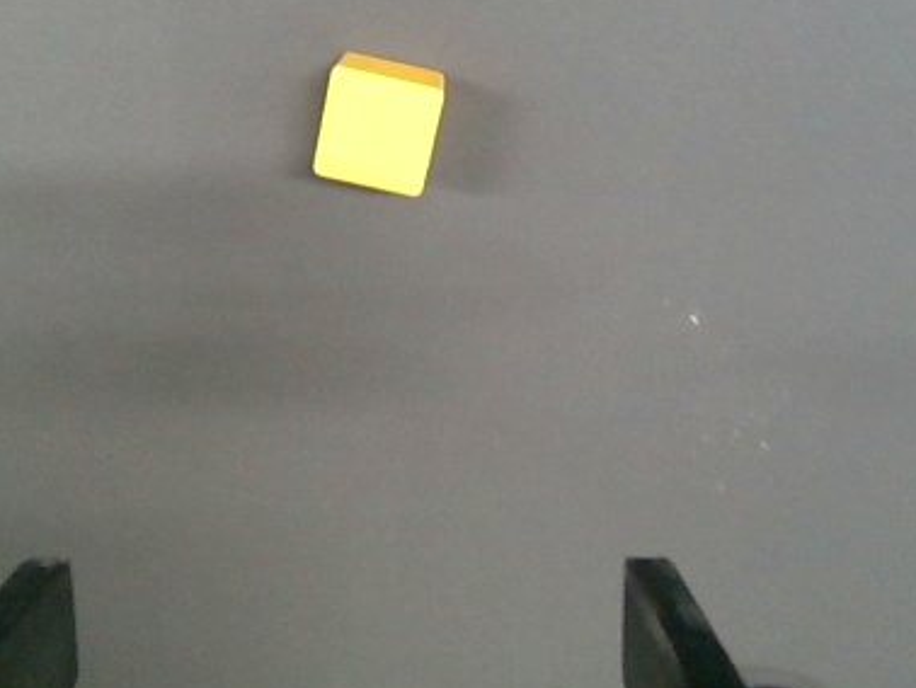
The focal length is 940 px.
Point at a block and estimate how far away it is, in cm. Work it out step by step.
Position in the image: (381, 127)
Edges: (364, 187), (393, 62)
Span in pixels = sqrt((393 - 364)^2 + (187 - 62)^2) = 128 px
Physical span ≈ 5.7 cm
Distance from the camera = focal length * physical span / span in pixels = 940 * 5.7 / 128 = 41.9 cm
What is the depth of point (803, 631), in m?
0.54
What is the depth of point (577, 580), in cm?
53.5
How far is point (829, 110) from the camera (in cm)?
44.5
